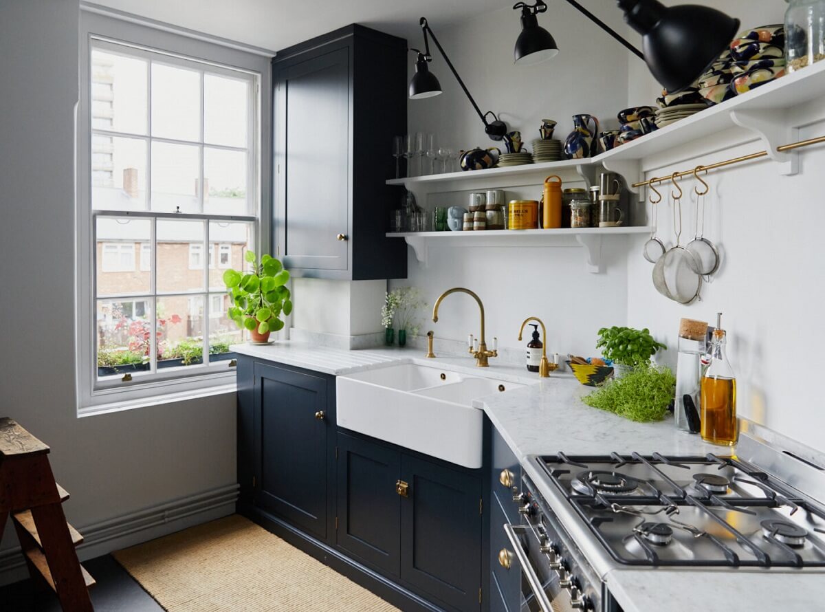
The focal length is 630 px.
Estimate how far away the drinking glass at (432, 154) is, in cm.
317.0
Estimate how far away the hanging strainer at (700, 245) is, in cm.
196.6
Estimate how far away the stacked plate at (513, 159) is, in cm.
278.3
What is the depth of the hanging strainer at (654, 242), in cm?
225.8
